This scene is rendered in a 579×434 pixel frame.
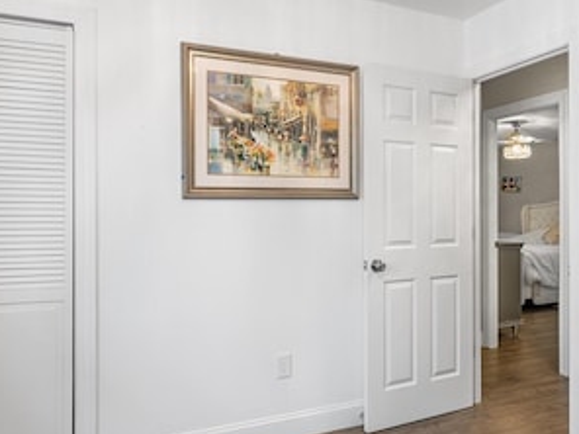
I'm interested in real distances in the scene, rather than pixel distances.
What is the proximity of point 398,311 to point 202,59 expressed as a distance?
175 cm

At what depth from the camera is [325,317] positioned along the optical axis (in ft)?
10.1

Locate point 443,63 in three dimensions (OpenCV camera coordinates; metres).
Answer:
(1.00, -0.99, 3.36)

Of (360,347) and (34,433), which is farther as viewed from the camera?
(360,347)

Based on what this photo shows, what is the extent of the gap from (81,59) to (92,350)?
1341mm

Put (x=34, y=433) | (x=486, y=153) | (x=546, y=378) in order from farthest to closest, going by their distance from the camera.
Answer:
(x=486, y=153)
(x=546, y=378)
(x=34, y=433)

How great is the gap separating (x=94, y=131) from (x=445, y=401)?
2.46 metres

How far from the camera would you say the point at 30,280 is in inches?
102

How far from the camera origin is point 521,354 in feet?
14.5

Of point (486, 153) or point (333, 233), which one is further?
point (486, 153)

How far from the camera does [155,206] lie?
108 inches

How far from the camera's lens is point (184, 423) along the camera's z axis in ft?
9.20

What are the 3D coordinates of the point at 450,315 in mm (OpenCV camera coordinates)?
(1015, 612, 3237)

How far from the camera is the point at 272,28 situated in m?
2.96

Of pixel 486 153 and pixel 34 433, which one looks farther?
pixel 486 153

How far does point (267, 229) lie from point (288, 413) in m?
1.02

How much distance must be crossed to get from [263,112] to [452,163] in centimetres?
122

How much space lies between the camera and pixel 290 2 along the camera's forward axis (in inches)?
118

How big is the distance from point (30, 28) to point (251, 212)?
1.30 metres

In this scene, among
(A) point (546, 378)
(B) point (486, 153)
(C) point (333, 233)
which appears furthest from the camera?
(B) point (486, 153)

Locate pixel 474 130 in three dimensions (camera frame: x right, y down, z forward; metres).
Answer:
(1.21, -0.57, 3.36)

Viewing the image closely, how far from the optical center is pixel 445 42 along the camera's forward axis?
336 centimetres

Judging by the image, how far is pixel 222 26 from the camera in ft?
9.41
